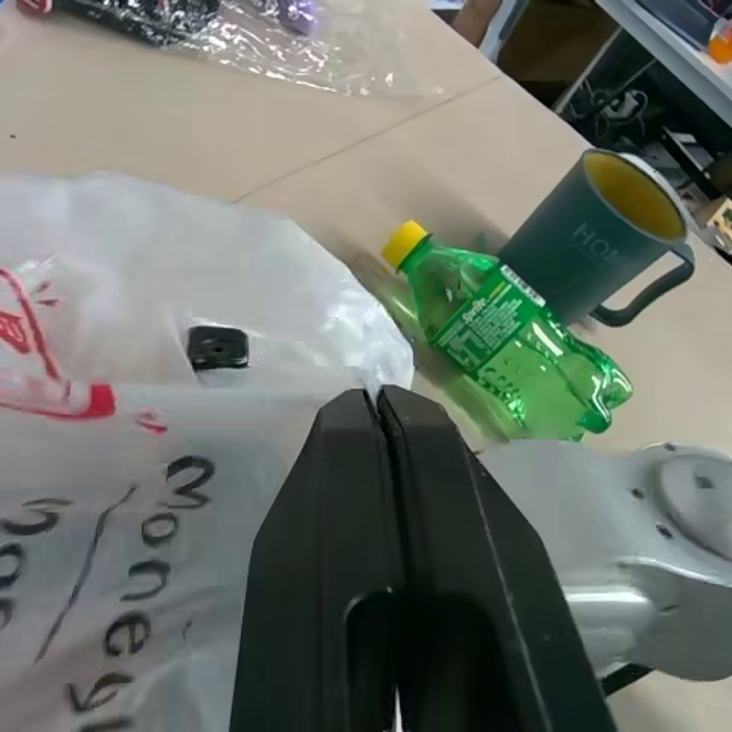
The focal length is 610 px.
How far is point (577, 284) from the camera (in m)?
0.358
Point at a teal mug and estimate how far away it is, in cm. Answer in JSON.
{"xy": [607, 221], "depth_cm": 33.1}
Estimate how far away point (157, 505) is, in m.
0.102
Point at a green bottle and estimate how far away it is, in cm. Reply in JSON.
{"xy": [549, 388], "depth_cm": 31.6}
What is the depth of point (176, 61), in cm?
38.1
